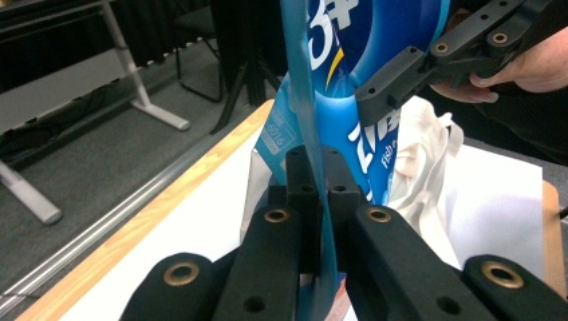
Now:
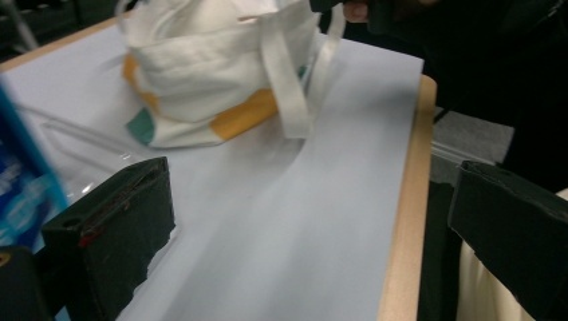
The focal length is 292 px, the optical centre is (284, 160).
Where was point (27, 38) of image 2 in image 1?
[143, 96]
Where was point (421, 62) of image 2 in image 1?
[540, 170]
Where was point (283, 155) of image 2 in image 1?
hidden
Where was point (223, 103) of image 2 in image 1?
hidden
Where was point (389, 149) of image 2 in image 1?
hidden
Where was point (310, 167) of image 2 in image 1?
hidden
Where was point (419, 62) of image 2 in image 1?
[539, 170]
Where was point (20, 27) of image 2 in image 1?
[139, 88]
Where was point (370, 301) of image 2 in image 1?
out of view
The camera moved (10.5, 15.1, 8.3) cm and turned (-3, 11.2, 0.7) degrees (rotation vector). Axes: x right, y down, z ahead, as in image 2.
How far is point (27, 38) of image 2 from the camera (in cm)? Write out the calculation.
Same point in image 1: (143, 96)
Lens distortion: small
Without the rotation = (143, 96) rotated by (3, -11.2, -0.7) degrees = (60, 73)
Shift in y = 73 − 38 = 35 px
Pixels from centre = 73 − 160 = -87 px
Depth = (focal length × move down − pixels from centre × move ahead) / shift = (292 × 15.1 − (-87) × 8.3) / 35 = (4409.2 − (-722.1)) / 35 = 5131.3 / 35 = 146.6 cm
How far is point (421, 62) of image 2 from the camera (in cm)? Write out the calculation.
Same point in image 1: (540, 170)
Lens distortion: small
Without the rotation = (540, 170) rotated by (3, -11.2, -0.7) degrees = (453, 152)
Shift in y = 152 − 62 = 90 px
Pixels from centre = 152 − 160 = -8 px
Depth = (focal length × move down − pixels from centre × move ahead) / shift = (292 × 15.1 − (-8) × 8.3) / 90 = (4409.2 − (-66.4)) / 90 = 4475.6 / 90 = 49.7 cm
